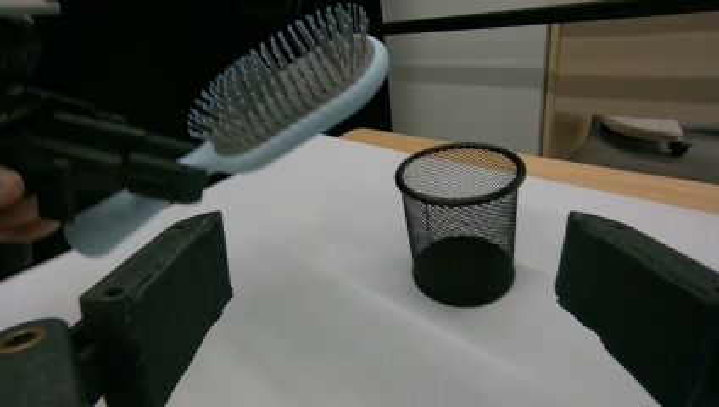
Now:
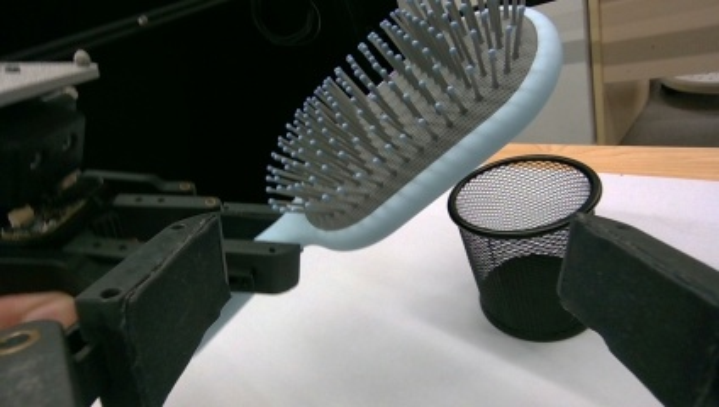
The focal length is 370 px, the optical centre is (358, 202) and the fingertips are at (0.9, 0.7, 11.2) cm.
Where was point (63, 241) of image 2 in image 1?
[15, 132]
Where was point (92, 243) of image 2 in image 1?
[37, 138]
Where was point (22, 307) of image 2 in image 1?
out of view
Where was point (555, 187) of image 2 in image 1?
[490, 170]
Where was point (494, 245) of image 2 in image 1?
[430, 211]
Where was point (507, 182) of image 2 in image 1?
[451, 162]
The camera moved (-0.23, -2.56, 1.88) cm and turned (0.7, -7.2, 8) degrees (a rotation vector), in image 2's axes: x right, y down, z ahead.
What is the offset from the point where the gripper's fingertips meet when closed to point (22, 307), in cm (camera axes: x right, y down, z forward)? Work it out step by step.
In image 1: out of view, so can't triangulate
Depth by eye ≈ 13.1 cm
Right of the camera = (x - centre x) * depth / focal length = (22 - 358) * 13.1 / 370 = -11.9 cm
Down from the camera = (y - centre y) * depth / focal length = (307 - 202) * 13.1 / 370 = 3.7 cm
From the fingertips = (right, down, depth) - fingertips = (-11.9, 3.7, 13.1) - (0.9, 0.7, 11.2) = (-12.8, 3.0, 1.9) cm
Between the fingers? no
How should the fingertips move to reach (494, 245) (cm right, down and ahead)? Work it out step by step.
In image 1: (430, 211)
Lens distortion: small
Corrected for the turn = (430, 211) rotated by (-0.7, 7.2, -8) degrees = (481, 202)
Parallax in y = 202 - 245 = -43 px
Pixels from centre = 202 - 202 = 0 px
Depth = (focal length * move down - pixels from centre * move ahead) / parallax = (370 * (-2.56) - 0 * 1.88) / (-43) = (-947.2 - 0) / (-43) = -947.2 / (-43) = 22.0 cm
Right of the camera = (x - centre x) * depth / focal length = (494 - 358) * 22.0 / 370 = 8.1 cm
Down from the camera = (y - centre y) * depth / focal length = (245 - 202) * 22.0 / 370 = 2.6 cm
From the fingertips = (right, down, depth) - fingertips = (8.1, 2.6, 22.0) - (0.9, 0.7, 11.2) = (7.2, 1.9, 10.8) cm
Between the fingers? no
